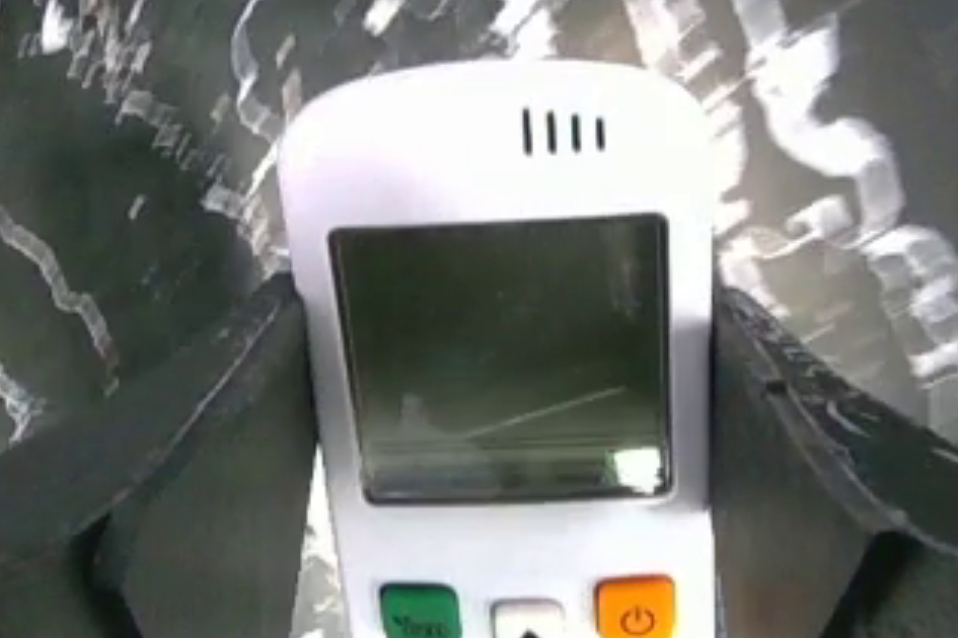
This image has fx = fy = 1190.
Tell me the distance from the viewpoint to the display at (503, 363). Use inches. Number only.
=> 5.0
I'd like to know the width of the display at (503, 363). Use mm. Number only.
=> 34
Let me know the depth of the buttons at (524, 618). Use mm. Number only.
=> 137
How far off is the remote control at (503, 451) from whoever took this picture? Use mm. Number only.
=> 130
